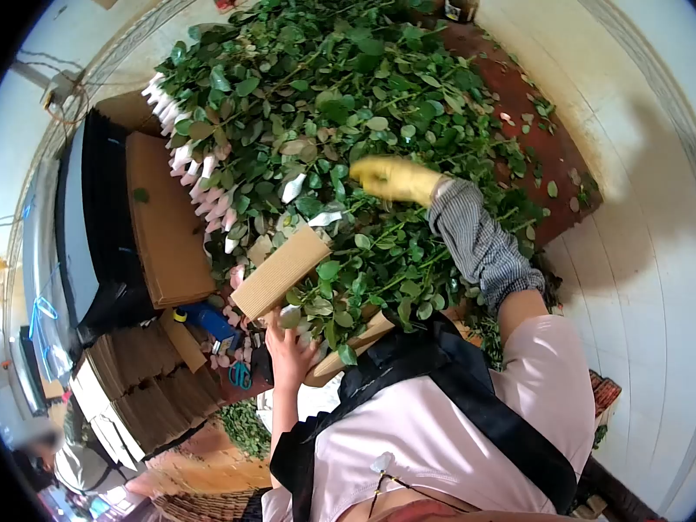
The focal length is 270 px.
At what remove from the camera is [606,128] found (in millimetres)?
441

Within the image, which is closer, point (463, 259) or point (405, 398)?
point (405, 398)

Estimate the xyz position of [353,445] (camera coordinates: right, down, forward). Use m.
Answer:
(0.001, 0.191, 0.231)

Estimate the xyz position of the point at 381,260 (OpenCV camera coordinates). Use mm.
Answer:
(68, -2, 537)

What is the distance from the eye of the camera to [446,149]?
0.637m

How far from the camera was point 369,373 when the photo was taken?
45.1cm

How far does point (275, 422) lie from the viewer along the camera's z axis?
0.433m

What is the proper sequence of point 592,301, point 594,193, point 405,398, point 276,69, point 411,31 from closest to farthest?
point 405,398 < point 411,31 < point 276,69 < point 594,193 < point 592,301

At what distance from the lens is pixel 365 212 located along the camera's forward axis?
651 mm

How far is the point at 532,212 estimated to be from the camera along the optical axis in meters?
0.558

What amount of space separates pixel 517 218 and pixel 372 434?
53.0 cm

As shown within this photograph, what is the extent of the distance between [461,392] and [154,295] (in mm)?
631

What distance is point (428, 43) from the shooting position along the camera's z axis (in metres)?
0.541

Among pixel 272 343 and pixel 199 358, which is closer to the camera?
pixel 272 343

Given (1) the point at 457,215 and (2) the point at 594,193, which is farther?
(2) the point at 594,193

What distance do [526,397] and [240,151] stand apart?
66.1cm

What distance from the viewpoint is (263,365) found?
0.671m

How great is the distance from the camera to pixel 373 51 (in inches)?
19.80

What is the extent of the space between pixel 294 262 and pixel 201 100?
1.681ft

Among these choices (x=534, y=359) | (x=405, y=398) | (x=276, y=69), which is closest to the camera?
(x=534, y=359)

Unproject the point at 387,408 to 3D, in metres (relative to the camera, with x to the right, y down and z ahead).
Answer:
(0.039, 0.157, 0.251)

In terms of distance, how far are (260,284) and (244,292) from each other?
1.61 inches

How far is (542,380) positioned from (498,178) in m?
0.616
